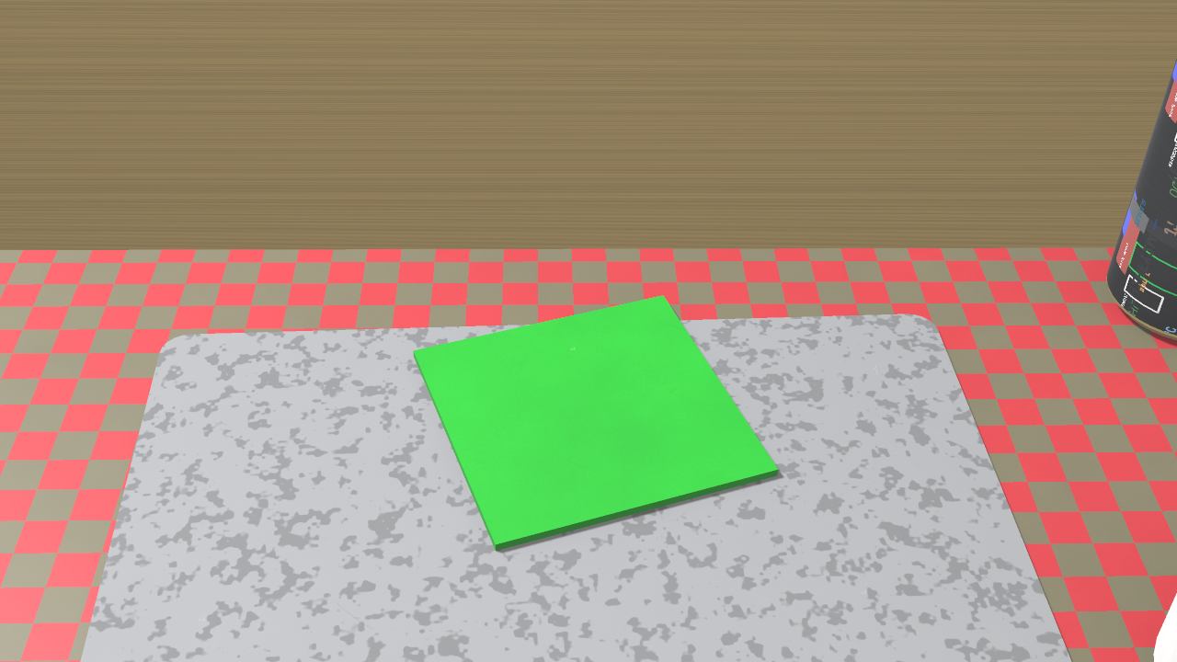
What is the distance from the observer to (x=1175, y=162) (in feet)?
1.445

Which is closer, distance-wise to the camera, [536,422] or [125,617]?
[125,617]

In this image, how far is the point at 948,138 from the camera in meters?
0.906

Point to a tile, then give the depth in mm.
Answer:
(588, 420), 433 mm

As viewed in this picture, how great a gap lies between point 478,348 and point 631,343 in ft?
0.165

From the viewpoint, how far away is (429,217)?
934 mm

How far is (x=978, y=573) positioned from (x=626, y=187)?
562mm

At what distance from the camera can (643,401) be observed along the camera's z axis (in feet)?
1.445

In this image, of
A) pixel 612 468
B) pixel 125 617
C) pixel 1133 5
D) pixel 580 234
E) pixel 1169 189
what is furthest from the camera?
pixel 580 234

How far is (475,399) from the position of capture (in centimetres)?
43.9

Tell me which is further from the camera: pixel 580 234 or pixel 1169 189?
pixel 580 234

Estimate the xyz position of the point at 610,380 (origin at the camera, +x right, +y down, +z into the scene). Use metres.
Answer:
(0.007, 0.016, 0.448)

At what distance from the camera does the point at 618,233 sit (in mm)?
948

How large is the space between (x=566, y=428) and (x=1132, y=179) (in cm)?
63.6

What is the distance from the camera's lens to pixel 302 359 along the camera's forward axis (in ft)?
1.499

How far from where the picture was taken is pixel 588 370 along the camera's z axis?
45.1 cm

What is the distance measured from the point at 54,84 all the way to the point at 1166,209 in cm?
67.0

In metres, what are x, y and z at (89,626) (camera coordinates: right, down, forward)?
(-0.133, 0.079, 0.372)
